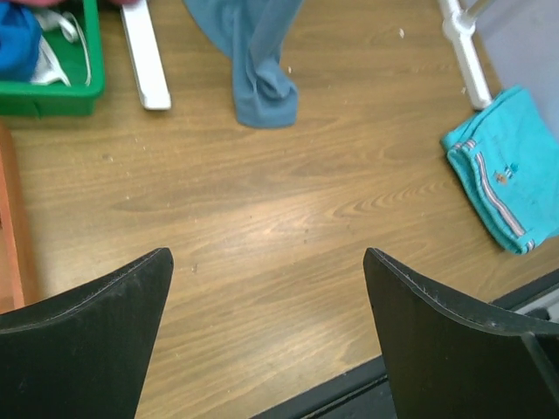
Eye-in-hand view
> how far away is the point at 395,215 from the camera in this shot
49.3 cm
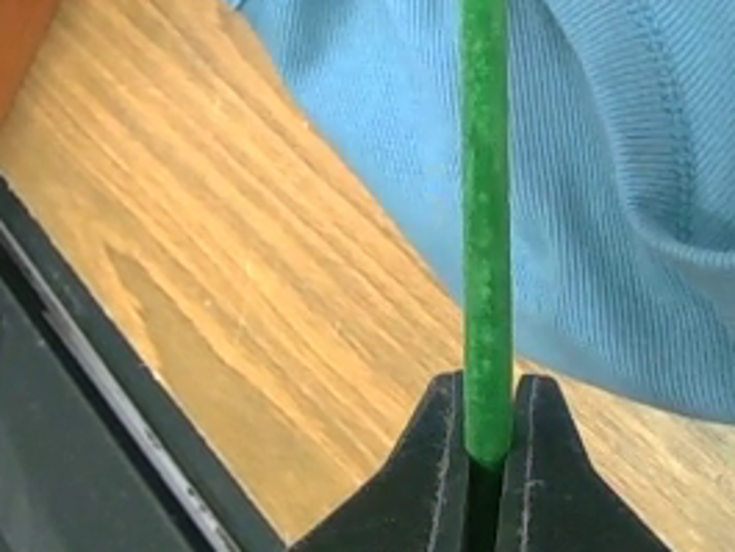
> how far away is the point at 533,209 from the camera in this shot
23.4 cm
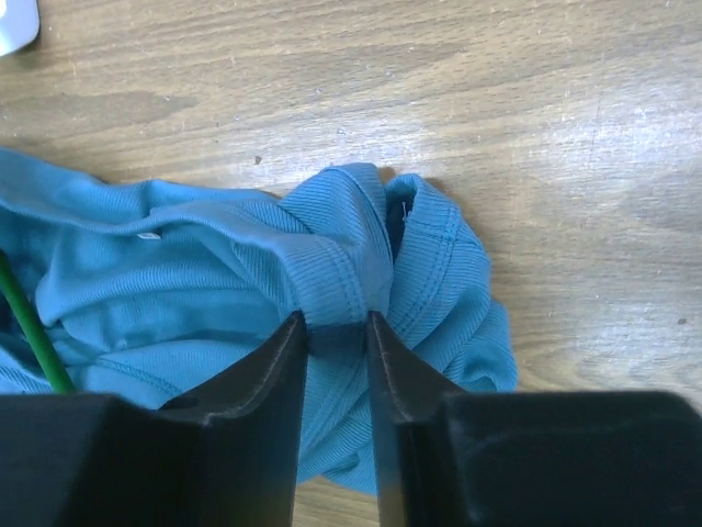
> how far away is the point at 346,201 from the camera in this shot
16.0 cm
